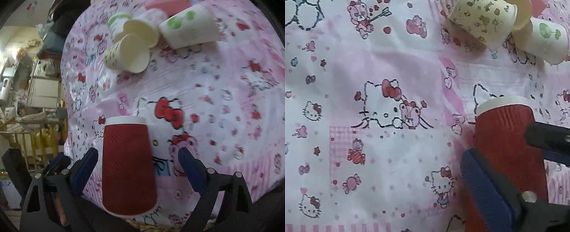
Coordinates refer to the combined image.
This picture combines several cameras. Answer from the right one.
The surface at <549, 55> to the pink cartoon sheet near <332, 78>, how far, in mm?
Somewhere around 316 mm.
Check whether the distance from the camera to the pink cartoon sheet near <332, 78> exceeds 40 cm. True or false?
False.
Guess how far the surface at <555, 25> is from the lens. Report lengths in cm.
Close to 30 cm.
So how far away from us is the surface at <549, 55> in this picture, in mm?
The surface at <549, 55> sits about 311 mm away.
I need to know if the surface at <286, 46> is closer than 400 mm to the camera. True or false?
True.
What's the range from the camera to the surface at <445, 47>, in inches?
I'd say 10 in.
